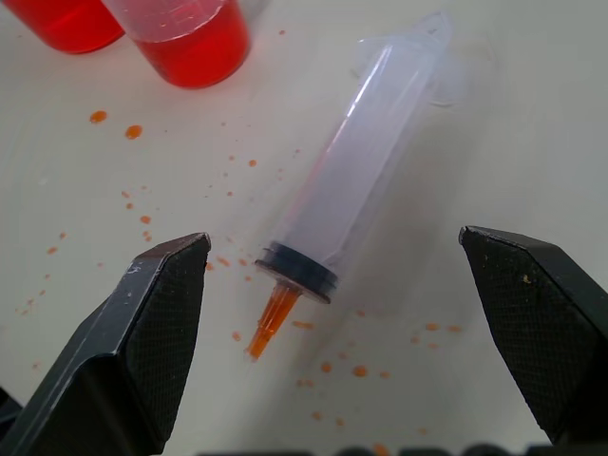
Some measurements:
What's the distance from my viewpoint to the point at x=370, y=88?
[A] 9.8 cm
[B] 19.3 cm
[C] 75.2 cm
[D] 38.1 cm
B

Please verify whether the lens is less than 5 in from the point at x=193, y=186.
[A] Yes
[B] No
B

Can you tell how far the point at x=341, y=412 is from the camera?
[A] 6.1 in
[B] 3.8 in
A

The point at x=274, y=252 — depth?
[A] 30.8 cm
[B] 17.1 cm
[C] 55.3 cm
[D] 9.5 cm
B

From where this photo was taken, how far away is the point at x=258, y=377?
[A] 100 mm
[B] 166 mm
B

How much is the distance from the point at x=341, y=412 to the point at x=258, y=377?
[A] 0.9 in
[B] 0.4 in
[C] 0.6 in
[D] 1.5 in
D

